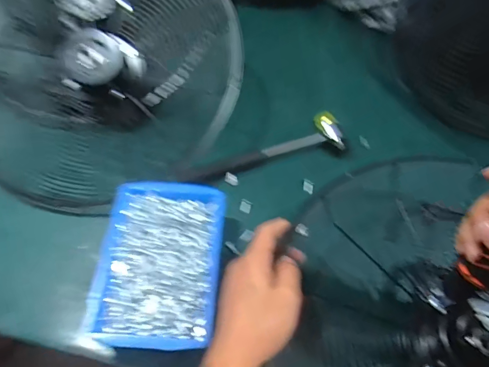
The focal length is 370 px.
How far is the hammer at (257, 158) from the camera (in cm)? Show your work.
Edges: (178, 174), (342, 134)
Real size parallel to the image plane ≈ 27.1 cm
Size in pixels = √((342 − 178)² + (174 − 134)²) = 169 px
Depth = focal length × real size / size in pixels = 370 × 27.1 / 169 = 59.3 cm
